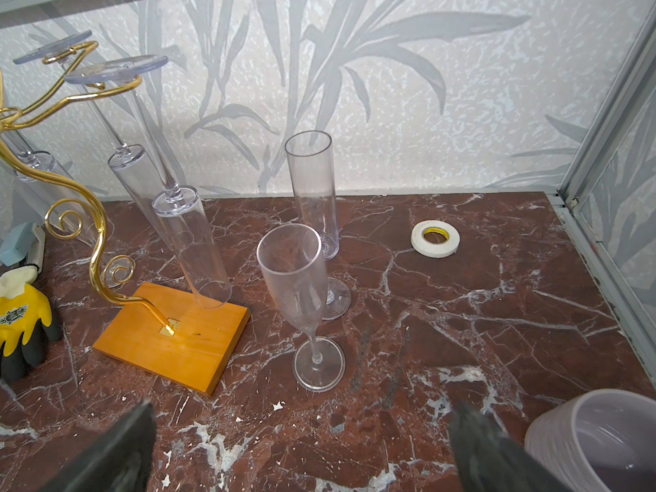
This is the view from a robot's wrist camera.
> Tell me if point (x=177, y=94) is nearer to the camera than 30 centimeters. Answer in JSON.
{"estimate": false}
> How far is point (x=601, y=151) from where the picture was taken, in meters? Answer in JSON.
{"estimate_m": 0.522}
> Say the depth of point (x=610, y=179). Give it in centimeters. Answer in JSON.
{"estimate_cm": 52.3}
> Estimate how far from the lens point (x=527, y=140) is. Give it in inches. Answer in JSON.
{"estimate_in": 21.7}
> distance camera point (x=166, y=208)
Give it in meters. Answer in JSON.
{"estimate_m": 0.264}
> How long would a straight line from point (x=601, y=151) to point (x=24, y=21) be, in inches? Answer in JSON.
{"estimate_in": 40.3}
